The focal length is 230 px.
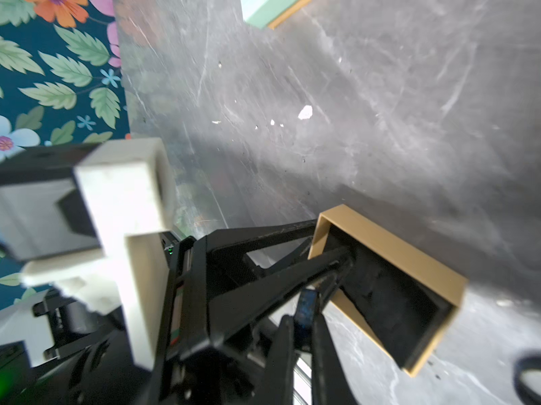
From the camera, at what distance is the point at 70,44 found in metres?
0.472

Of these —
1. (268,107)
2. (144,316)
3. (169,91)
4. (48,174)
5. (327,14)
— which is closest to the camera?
(48,174)

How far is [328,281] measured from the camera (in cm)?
13.5

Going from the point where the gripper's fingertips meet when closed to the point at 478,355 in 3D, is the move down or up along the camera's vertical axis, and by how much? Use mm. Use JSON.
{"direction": "down", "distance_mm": 23}

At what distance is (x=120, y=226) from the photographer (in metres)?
0.079

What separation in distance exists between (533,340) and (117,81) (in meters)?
0.693

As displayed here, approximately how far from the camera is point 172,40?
0.290 metres

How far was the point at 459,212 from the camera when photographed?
0.100m

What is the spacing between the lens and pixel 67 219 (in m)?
0.081

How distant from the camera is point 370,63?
0.118 m

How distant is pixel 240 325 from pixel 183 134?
0.269m

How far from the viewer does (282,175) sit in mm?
187

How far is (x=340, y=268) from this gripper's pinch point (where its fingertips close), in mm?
50

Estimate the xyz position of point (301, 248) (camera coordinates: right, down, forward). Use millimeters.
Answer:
(24, 32, 170)

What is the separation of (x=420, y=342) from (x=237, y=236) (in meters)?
0.114

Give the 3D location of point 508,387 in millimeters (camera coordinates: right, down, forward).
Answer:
(114, 83, 98)

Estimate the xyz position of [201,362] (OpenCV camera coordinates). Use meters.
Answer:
(-0.030, 0.066, 0.106)

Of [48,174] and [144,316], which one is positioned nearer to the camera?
[48,174]

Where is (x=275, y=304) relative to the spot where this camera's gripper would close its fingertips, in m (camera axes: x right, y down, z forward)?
(-0.008, 0.001, 0.025)

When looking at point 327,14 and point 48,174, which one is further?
point 327,14

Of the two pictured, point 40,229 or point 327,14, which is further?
point 327,14

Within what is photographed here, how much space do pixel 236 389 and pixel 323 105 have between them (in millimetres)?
156

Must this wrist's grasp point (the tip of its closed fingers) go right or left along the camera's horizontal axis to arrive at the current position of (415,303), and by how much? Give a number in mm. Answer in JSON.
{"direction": "right", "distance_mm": 58}

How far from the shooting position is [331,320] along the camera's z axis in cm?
17.8

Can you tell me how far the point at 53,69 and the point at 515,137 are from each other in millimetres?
670

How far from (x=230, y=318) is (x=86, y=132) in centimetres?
59.8

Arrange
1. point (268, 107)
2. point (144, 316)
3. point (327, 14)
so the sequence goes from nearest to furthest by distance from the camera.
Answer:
point (144, 316), point (327, 14), point (268, 107)
